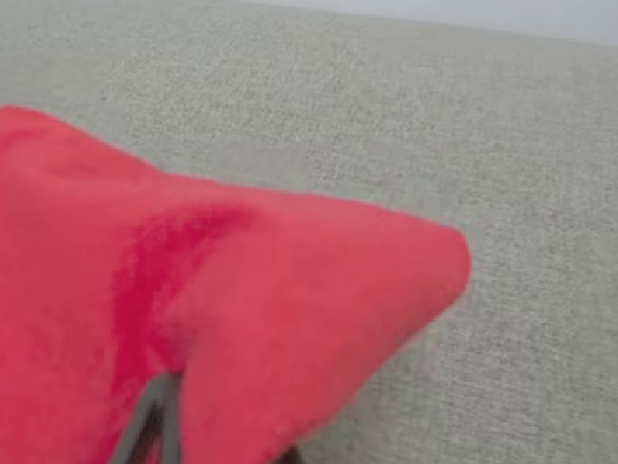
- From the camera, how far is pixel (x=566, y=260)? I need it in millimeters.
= 223
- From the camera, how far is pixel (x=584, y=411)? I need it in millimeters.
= 181
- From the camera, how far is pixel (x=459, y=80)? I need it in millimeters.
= 312
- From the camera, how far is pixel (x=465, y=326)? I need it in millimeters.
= 199
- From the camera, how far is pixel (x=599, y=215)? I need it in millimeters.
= 242
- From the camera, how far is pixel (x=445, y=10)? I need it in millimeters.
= 621
